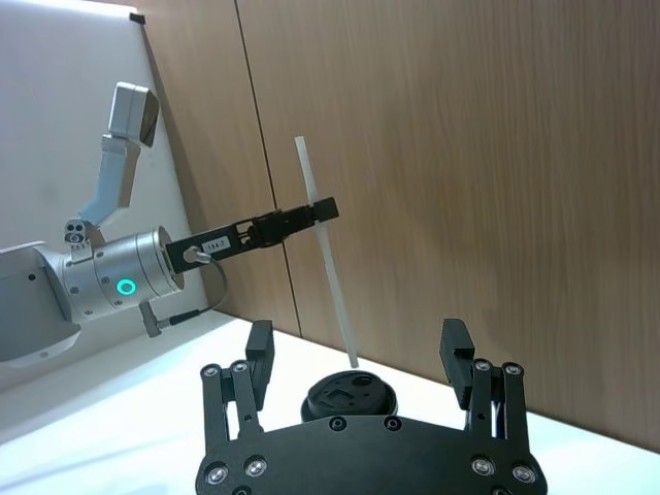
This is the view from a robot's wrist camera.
Find the depth of the spot at pixel (554,472). Round it.
38 cm
Give the depth of the spot at pixel (476,120) relative to the camera. Round it.
41 cm
From where this photo was taken, how far away is the spot at pixel (177,123)? Round it.
86 cm
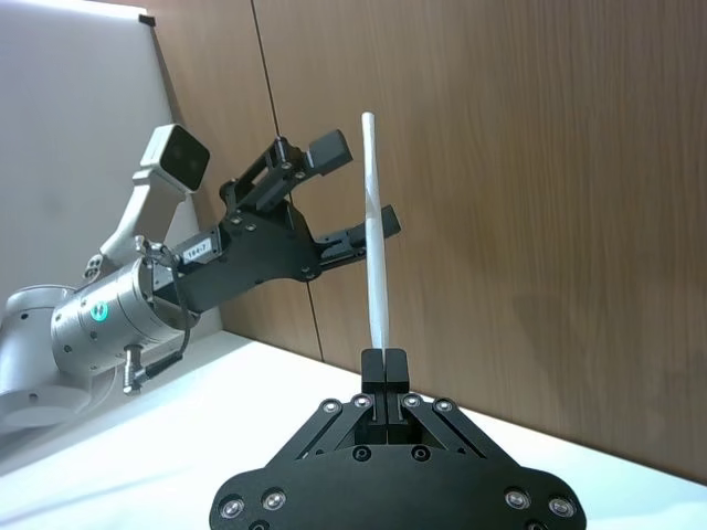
Find the depth of the spot at pixel (270,398). Round it.
66 cm
Give the depth of the spot at pixel (299,191) relative to the camera. Round it.
68 cm
From where this photo was taken, how far away is the spot at pixel (576,214)? Round it.
39 cm
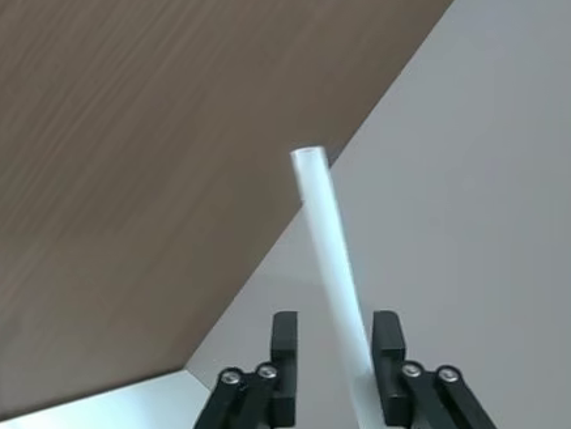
Find the depth of the spot at pixel (92,427). Round it.
56 cm
Give the depth of the spot at pixel (1,314) relative to the camera. Round it.
40 cm
From where this photo was taken, how far away is the spot at pixel (540,254)? Round it.
62 cm
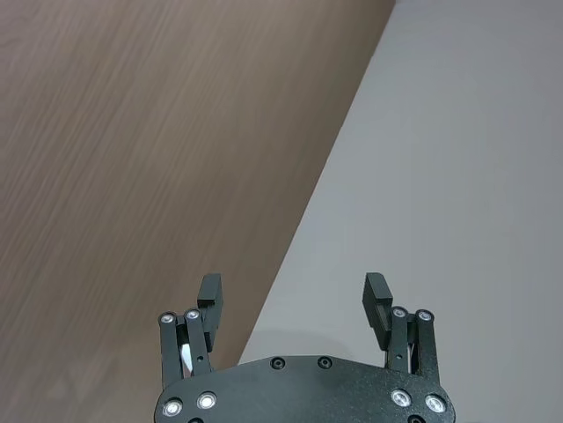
Find the depth of the spot at pixel (368,85). Round it.
81 cm
Give the depth of the spot at pixel (151,172) relative to the camera. Round it.
40 cm
From where this photo was taken, how far away is the spot at pixel (260,156)? Round it.
58 cm
